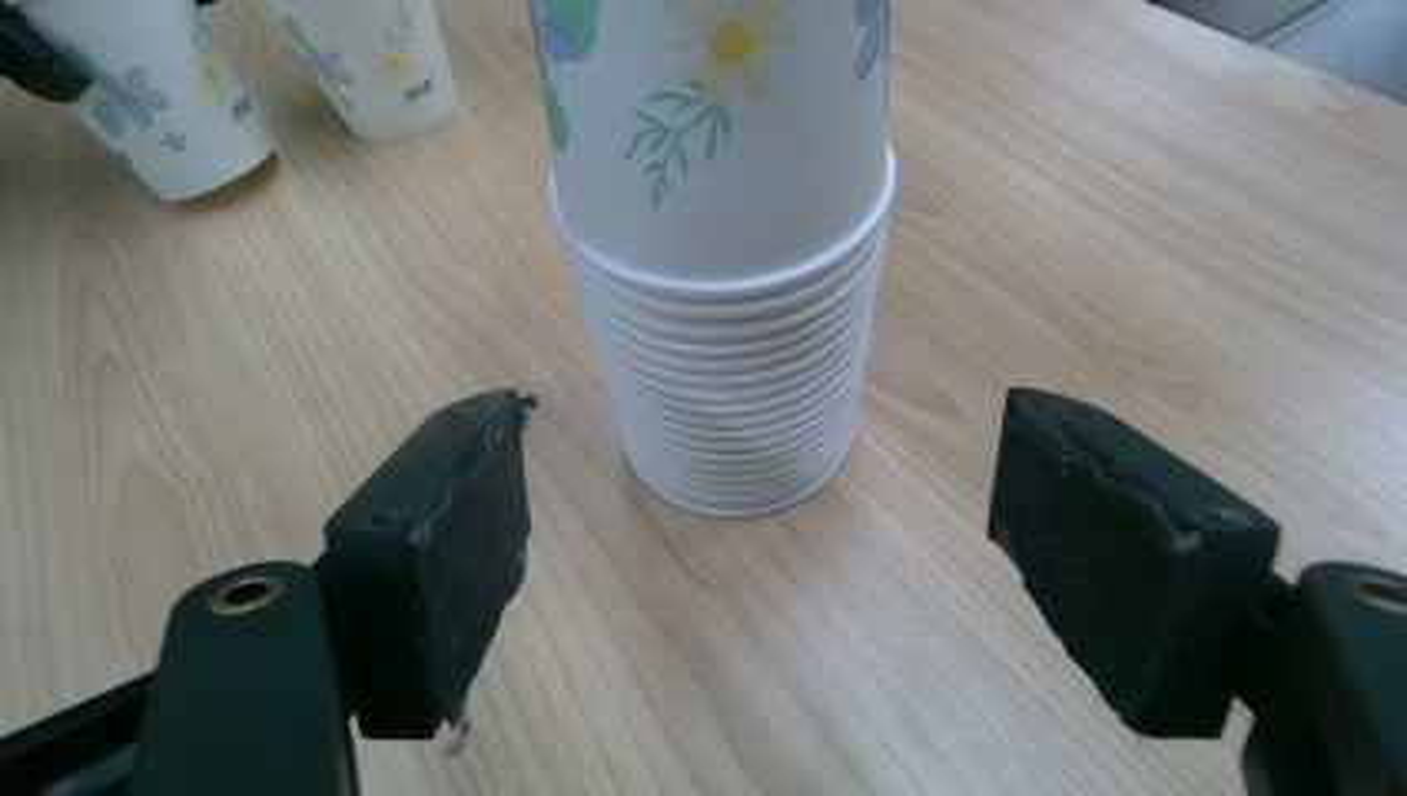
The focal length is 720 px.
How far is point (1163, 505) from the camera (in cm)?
7.0
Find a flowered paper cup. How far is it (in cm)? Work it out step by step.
Pixel: (164, 107)
Edge pixels: (78, 118), (218, 43)
Span in the image = √((218 − 78)² + (118 − 43)²) = 159 px
Real span ≈ 5.8 cm
Distance = focal length × real span ÷ span in the image = 720 × 5.8 ÷ 159 = 26.3 cm
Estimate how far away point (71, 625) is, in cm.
20.5
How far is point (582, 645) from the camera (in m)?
0.191
